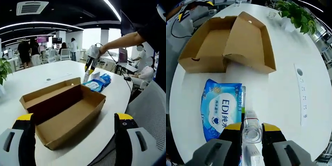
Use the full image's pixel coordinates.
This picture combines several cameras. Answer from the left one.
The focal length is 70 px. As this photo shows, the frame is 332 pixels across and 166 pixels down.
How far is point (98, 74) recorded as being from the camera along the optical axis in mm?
666

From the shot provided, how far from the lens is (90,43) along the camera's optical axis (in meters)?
5.170

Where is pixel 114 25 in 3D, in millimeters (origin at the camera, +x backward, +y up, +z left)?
(-3531, 3895, -2332)

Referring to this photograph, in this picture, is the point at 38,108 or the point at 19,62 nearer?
the point at 38,108

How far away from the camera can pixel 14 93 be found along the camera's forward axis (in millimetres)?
347

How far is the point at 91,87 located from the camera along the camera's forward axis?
0.471m

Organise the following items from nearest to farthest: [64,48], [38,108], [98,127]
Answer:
1. [38,108]
2. [98,127]
3. [64,48]

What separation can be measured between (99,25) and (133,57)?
11.016 ft

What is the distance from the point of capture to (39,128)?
21.1 centimetres

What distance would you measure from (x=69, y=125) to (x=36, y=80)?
19.61 inches

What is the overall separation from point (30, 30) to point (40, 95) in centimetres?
637.2

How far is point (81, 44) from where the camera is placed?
558.6cm

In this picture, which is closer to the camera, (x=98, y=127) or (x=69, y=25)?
(x=98, y=127)

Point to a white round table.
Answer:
(3, 114)

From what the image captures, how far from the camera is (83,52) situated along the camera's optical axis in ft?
16.240

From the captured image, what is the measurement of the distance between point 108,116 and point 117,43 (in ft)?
1.334

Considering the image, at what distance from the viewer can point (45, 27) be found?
3849mm

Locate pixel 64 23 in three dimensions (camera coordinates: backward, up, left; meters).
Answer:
(-3.826, 4.265, 1.213)

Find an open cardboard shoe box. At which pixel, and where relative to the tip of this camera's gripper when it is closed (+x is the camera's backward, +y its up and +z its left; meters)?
[65, 110], offset (-0.198, -0.083, 0.063)
